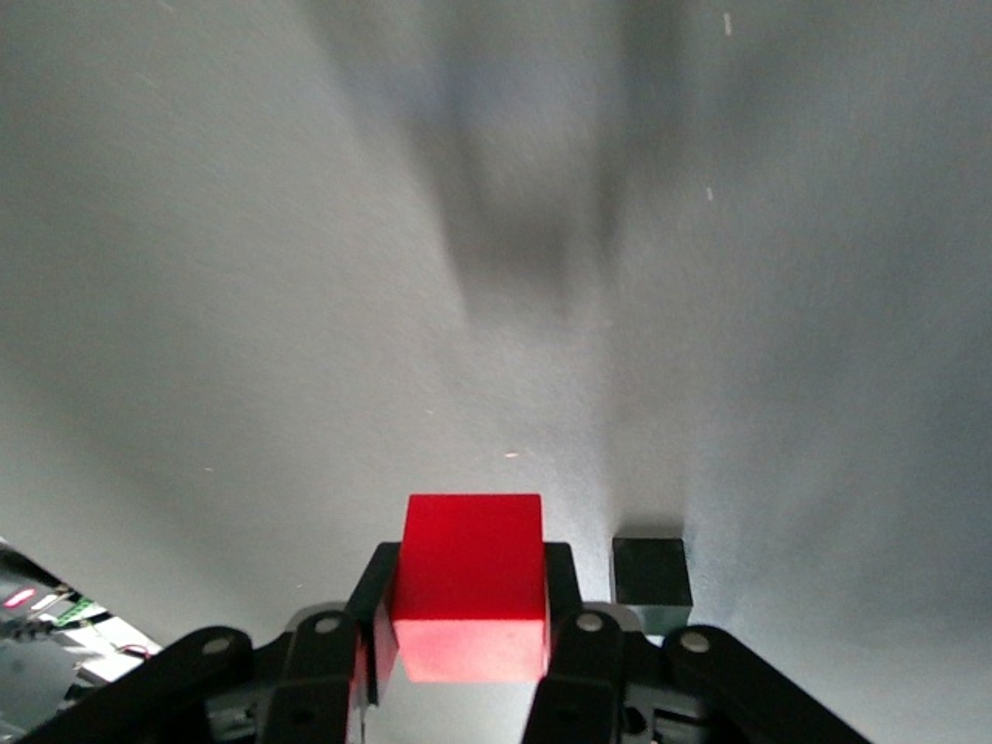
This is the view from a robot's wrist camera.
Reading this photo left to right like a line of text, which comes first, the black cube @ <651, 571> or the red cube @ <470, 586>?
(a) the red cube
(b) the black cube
(a)
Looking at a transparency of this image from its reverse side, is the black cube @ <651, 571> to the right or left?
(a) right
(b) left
(b)
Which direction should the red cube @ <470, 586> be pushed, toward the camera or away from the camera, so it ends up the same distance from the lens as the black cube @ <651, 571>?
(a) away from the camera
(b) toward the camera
(a)
